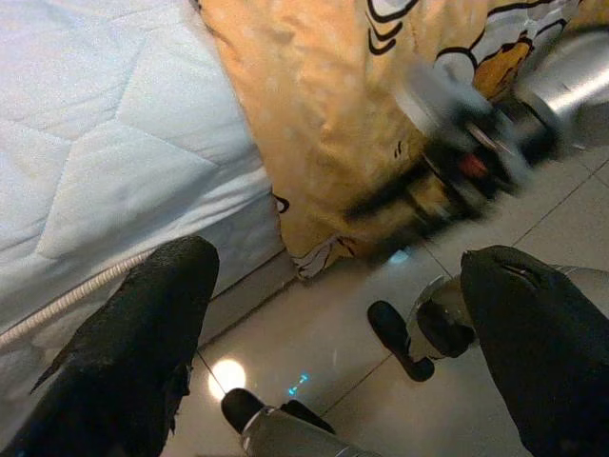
1. Taking the surface at [590, 99] as the reference, how far behind it is the surface at [113, 70] in depth?
Options: 48 millimetres | 33 millimetres | 23 millimetres | 15 millimetres
48 millimetres
2. the depth at the surface at [10, 107]?
Options: 142 millimetres | 278 millimetres | 1067 millimetres | 545 millimetres
278 millimetres
3. Is it the case that the surface at [93, 295] is closer to the camera than the surface at [451, 191]?
Options: No | Yes
No
4. Compute the depth of the surface at [402, 129] in camera coordinates.
Options: 284 millimetres | 656 millimetres | 431 millimetres
431 millimetres
